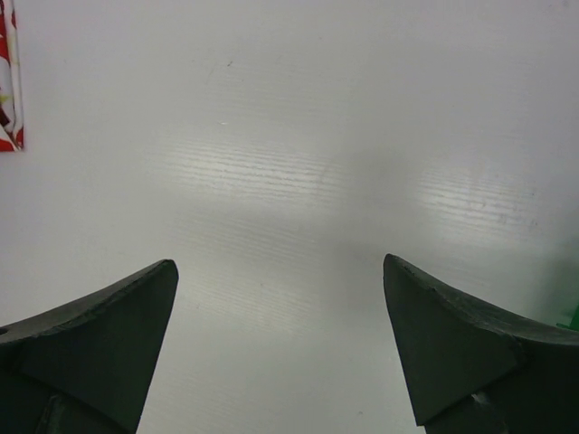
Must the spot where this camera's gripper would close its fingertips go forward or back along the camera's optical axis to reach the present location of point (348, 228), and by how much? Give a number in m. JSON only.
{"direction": "forward", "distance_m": 0.133}

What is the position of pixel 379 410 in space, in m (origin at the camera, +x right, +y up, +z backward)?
(0.070, -0.153, -0.283)

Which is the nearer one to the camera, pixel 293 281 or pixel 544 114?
pixel 544 114

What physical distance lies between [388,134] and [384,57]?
58 millimetres

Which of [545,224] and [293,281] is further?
[293,281]

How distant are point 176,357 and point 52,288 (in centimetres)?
16.5

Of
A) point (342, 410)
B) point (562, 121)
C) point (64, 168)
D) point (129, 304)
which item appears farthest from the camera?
point (64, 168)

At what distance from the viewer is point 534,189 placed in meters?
0.242

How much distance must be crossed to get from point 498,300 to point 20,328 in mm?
273

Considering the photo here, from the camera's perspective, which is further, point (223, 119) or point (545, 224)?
point (223, 119)

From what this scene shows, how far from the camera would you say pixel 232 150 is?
308mm

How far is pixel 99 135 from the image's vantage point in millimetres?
351

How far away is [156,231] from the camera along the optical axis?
33.6cm

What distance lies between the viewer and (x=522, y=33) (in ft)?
0.785

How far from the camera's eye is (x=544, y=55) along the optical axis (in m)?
0.236

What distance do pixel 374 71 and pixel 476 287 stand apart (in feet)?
0.578

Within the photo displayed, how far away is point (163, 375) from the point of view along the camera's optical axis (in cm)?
34.4

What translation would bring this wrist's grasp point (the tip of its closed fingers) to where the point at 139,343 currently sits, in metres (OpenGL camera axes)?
(-0.043, -0.020, 0.037)

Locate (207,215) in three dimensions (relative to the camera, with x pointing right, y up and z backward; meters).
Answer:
(-0.074, 0.004, -0.319)

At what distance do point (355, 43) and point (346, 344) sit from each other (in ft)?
0.773

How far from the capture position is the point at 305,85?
11.24 inches

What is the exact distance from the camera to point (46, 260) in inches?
15.03

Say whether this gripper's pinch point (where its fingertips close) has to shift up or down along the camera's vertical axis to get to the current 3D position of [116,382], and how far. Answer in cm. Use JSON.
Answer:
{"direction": "down", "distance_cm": 2.6}

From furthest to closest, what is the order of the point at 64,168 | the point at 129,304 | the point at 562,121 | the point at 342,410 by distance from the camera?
the point at 64,168
the point at 342,410
the point at 562,121
the point at 129,304

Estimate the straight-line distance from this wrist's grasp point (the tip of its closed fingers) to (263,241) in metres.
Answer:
0.156

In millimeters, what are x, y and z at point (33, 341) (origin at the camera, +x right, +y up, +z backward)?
(-50, -24, -68)

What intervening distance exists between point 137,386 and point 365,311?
203mm
